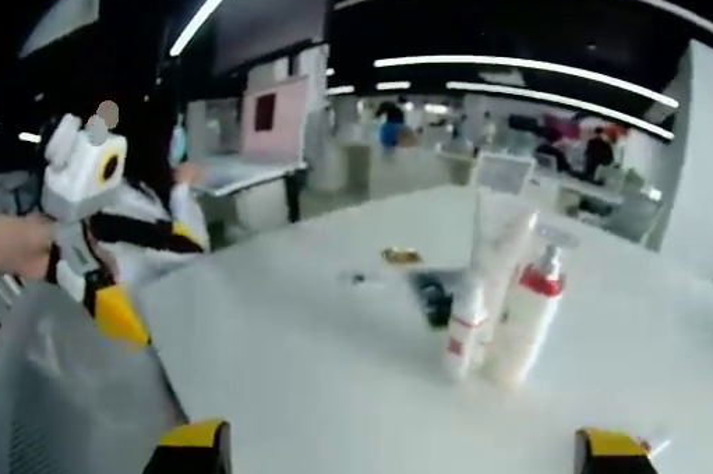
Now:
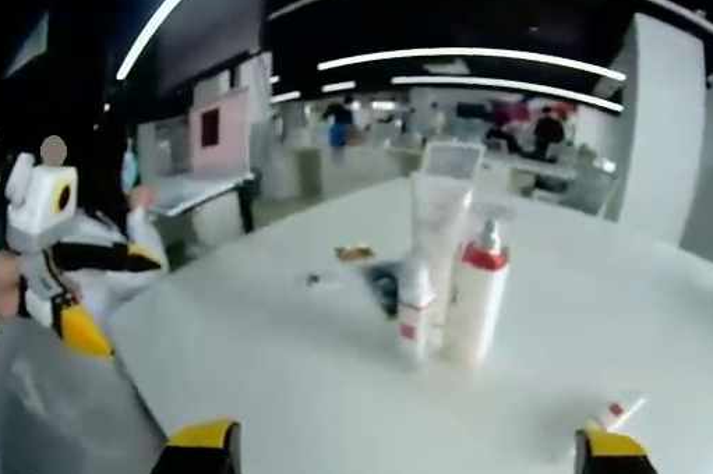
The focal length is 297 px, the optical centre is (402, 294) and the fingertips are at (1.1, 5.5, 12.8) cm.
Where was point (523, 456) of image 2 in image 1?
out of view
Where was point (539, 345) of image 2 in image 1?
[577, 373]
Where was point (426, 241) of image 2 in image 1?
[485, 258]
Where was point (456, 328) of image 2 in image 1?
[501, 347]
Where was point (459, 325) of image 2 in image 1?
[505, 345]
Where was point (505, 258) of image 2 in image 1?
[562, 285]
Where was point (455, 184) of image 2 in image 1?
[519, 203]
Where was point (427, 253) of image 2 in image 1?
[485, 270]
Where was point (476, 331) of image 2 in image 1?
[521, 352]
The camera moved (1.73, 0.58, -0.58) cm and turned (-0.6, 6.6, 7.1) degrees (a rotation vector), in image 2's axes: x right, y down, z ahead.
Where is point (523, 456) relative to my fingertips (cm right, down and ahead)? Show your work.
Same point in image 1: out of view, so can't triangulate
Estimated depth ≈ 21.3 cm
Right of the camera ≈ 10.5 cm
Down from the camera ≈ 14.0 cm
Offset = (right, down, depth) - fingertips = (10.5, 14.0, 21.3) - (1.1, 5.5, 12.8) = (9.4, 8.5, 8.5) cm
Between the fingers? no
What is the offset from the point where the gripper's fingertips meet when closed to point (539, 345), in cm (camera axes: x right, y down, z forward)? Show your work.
Same point in image 1: (577, 373)
Lens distortion: too large to triangulate
Estimated depth ≈ 33.6 cm
Right of the camera ≈ 16.9 cm
Down from the camera ≈ 6.2 cm
Offset = (right, down, depth) - fingertips = (16.9, 6.2, 33.6) - (1.1, 5.5, 12.8) = (15.8, 0.7, 20.8) cm
Between the fingers? no
